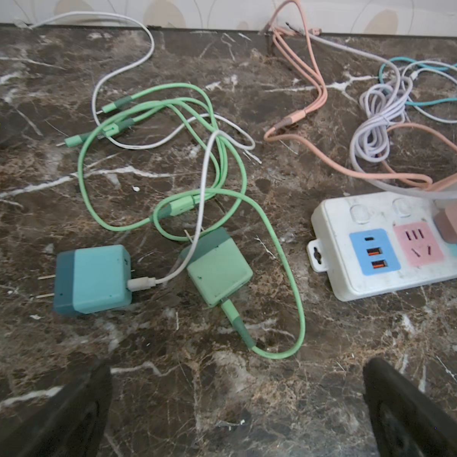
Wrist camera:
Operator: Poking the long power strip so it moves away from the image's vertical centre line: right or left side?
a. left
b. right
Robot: a
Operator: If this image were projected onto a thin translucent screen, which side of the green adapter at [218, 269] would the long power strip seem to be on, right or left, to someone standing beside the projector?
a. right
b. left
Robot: a
